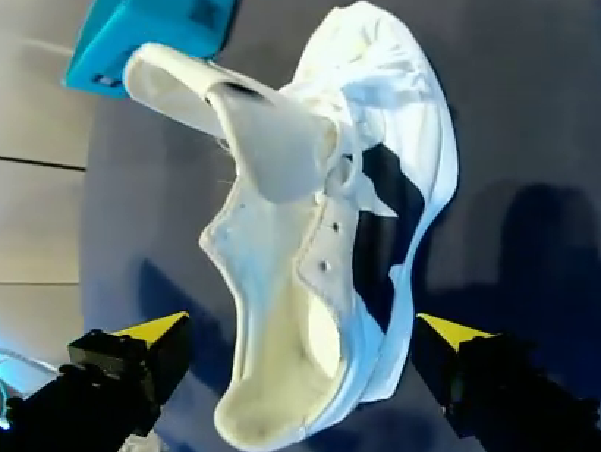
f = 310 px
(1) Please report the distance between the lens and the spot at pixel <459, 408>. I need it in mm.
Solution: 68
(2) Please report the distance between the lens and the spot at pixel <241, 373>. I need it in mm.
Solution: 163
(3) Please report the distance between the lens and the spot at pixel <337, 445>. I need it in mm.
Solution: 228
(4) Please report the distance between the lens and the spot at pixel <437, 241>. I need it in mm.
Solution: 190
(5) Please report the distance between the lens and the spot at pixel <279, 295>. I need it in mm.
Solution: 175
(6) Please report the distance between the lens and the spot at pixel <332, 250>. I need it in mm.
Solution: 122
